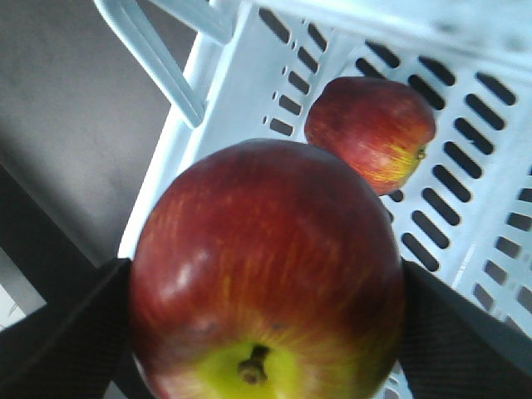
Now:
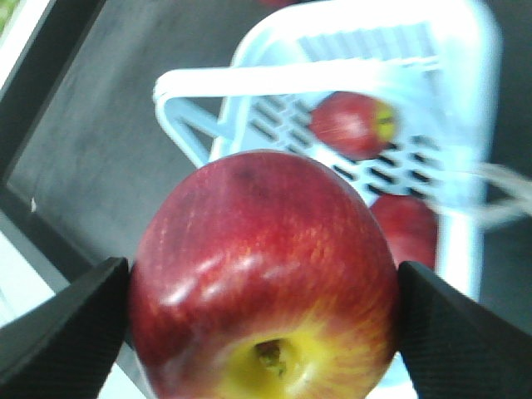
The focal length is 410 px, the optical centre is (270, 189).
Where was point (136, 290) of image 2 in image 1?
on the gripper
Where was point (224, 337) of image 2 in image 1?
moved
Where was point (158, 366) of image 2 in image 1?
on the gripper
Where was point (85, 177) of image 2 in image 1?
out of view
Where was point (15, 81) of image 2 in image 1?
out of view
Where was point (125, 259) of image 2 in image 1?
on the gripper
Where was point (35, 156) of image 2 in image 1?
out of view
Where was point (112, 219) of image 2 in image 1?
[17, 94]
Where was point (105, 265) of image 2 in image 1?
on the gripper
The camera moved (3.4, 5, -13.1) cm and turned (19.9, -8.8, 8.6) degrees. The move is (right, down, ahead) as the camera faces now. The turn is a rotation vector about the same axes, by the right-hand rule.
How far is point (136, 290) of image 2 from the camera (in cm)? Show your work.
In image 1: it moves with the camera, so can't triangulate
Depth ≈ 10.0 cm
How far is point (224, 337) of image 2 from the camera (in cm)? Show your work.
In image 1: it moved, so can't triangulate
Depth ≈ 9.4 cm
